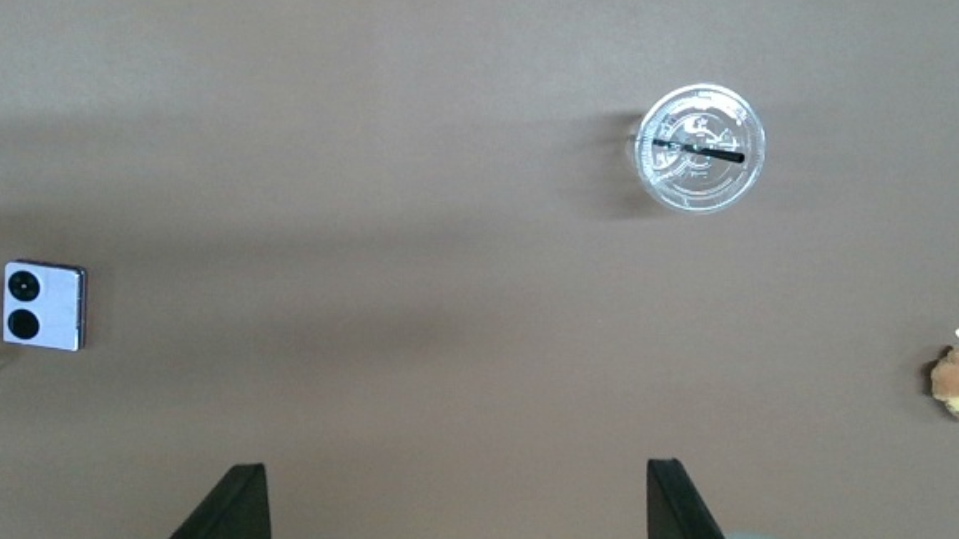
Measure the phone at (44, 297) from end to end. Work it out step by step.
True size ≈ 8.6 cm
Endpoints: (41, 346), (46, 265)
Apparent size = sqrt((46 - 41)^2 + (346 - 265)^2) = 81 px
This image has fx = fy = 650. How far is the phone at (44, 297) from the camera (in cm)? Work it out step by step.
Depth = focal length * true size / apparent size = 650 * 8.6 / 81 = 69.0 cm
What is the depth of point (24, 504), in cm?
70.6
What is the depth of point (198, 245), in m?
0.652
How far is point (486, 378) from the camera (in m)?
0.669
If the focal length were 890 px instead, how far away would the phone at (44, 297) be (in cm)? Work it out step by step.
Depth = focal length * true size / apparent size = 890 * 8.6 / 81 = 94.5 cm
